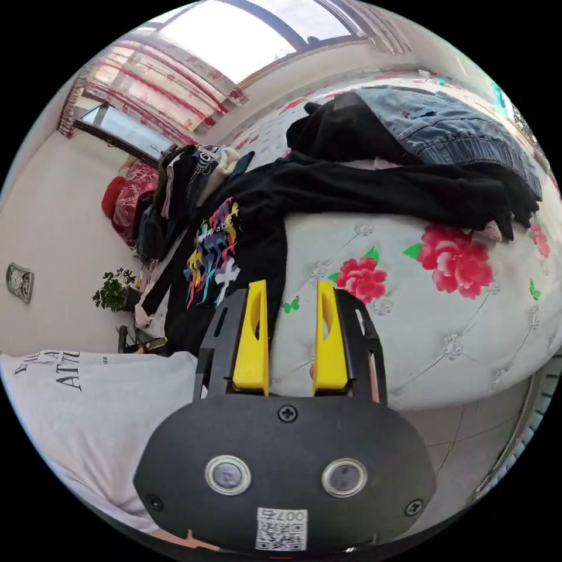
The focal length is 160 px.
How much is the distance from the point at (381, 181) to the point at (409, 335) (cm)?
It's about 29.8 cm.
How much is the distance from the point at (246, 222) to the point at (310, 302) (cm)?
It's about 28.8 cm.
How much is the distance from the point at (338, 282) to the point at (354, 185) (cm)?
It's about 21.3 cm.
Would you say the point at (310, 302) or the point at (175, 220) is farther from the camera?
The point at (175, 220), by depth.
